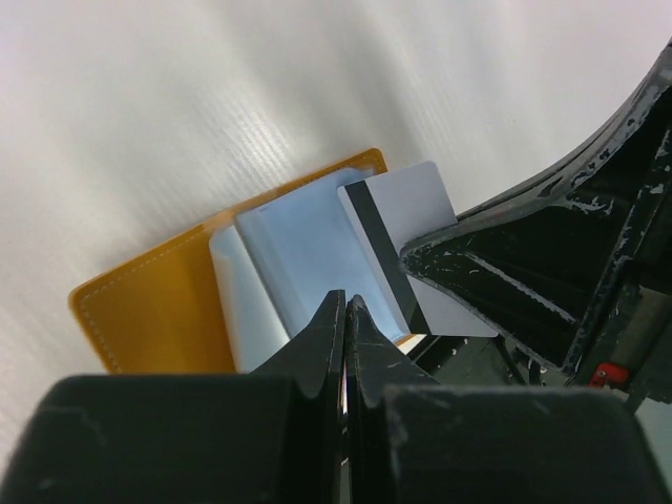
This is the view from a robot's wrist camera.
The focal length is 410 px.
From this vantage point, how far off is the surface at (496, 267)? Tell me briefly.
Approximately 5.9 inches.
Distance of the striped card from the lens? Tell me briefly.
7.1 inches, roughly.
I want to know how far the open card holder at pixel (147, 310) is from the surface at (51, 139). Tell me briefly.
They're about 3.0 inches apart.
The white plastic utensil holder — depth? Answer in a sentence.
I'd need a view that shows the white plastic utensil holder, and this one doesn't.
Tell me how far it is between the surface at (81, 328) and the surface at (436, 470). Tell me briefly.
Estimated: 6.9 inches.
